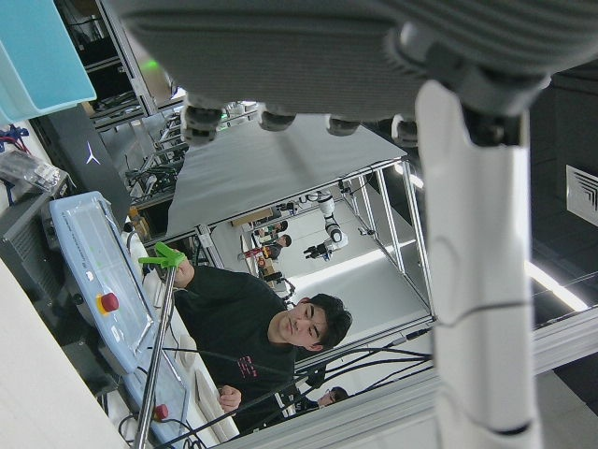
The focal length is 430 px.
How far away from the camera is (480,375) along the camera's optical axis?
95 mm

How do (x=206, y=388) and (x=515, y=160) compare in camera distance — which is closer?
(x=515, y=160)

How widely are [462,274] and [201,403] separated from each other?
3.767ft

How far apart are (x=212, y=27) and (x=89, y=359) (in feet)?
2.052

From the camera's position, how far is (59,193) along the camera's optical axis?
0.698 m

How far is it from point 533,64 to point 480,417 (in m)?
0.076

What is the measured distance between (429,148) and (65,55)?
31.65 inches

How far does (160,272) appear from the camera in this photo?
1.115 metres

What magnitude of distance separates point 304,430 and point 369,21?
676 millimetres

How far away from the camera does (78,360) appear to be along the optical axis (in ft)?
1.878

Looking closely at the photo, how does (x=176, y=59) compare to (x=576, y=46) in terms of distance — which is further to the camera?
(x=176, y=59)

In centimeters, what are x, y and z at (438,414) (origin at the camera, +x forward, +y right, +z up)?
(11.4, 3.7, -5.1)

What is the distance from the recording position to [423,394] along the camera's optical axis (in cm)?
64.3

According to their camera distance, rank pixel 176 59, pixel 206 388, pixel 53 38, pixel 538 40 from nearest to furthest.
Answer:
pixel 538 40
pixel 176 59
pixel 53 38
pixel 206 388

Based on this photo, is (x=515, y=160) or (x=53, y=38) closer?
(x=515, y=160)

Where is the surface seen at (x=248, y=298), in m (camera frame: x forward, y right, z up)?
(1.541, -0.187, -0.272)

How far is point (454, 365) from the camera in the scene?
0.099m

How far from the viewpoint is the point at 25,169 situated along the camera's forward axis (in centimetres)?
64.7

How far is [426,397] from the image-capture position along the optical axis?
0.638m

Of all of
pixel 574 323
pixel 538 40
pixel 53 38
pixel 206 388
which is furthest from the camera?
pixel 206 388

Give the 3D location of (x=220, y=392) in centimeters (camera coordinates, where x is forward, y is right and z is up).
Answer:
(135.0, -25.2, -53.0)

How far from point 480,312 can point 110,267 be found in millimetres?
709

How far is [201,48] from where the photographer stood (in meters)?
0.079
